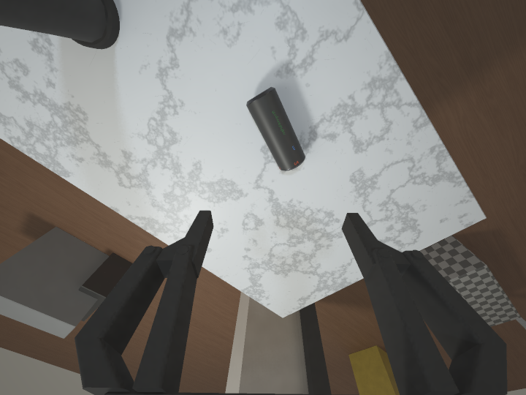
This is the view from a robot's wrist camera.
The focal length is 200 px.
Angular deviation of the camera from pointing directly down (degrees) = 30
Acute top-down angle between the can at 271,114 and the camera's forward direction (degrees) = 33
